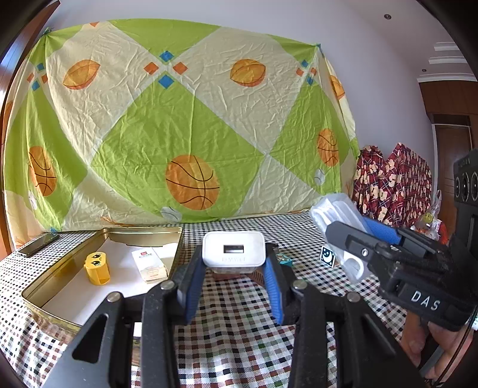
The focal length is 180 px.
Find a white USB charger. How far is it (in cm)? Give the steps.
Pixel: (234, 249)
Opposite edges: (202, 252), (265, 252)
Size in pixels = 265 - 202 = 63 px
Physical size ~ 3.8 cm
Distance = focal length * physical size / size in pixels = 180 * 3.8 / 63 = 10.9 cm
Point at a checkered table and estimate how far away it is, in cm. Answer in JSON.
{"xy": [239, 328], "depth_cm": 16.9}
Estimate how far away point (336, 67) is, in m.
0.63
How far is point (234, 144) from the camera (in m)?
0.53
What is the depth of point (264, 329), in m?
0.17
